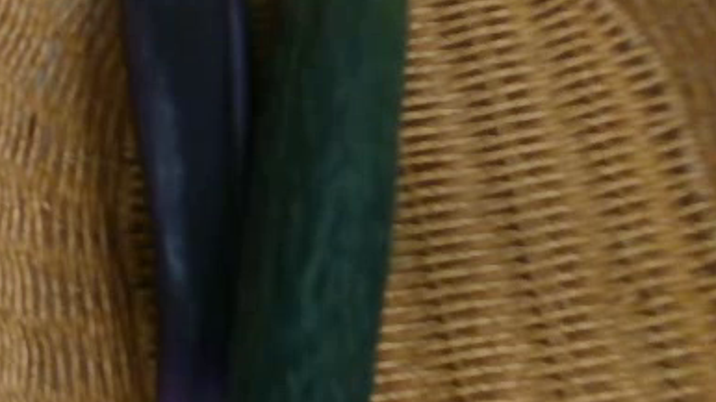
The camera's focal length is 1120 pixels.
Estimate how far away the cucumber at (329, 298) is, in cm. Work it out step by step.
Real span ≈ 3.5 cm
Endpoints: (240, 290), (383, 304)
Span in the image = √((383 − 240)² + (304 − 290)²) = 144 px
Depth = focal length × real span ÷ span in the image = 1120 × 3.5 ÷ 144 = 27.2 cm
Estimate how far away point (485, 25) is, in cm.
34.3
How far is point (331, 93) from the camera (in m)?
0.28
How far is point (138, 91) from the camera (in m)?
0.31
